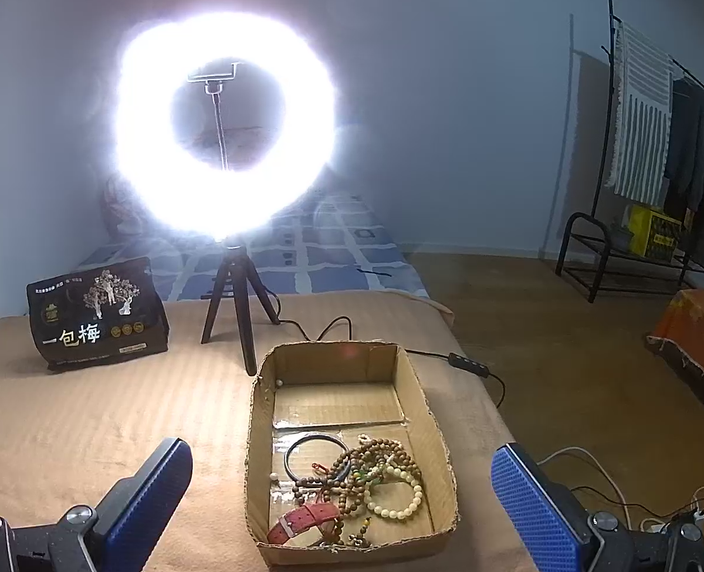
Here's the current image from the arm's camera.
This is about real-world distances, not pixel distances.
straight-line distance the point at (127, 114) to the point at (596, 324):
174cm
the point at (596, 324) camera depth:
135cm
true distance the point at (119, 278) to the point at (601, 113):
246cm
the point at (127, 114) distance to camera:
36cm
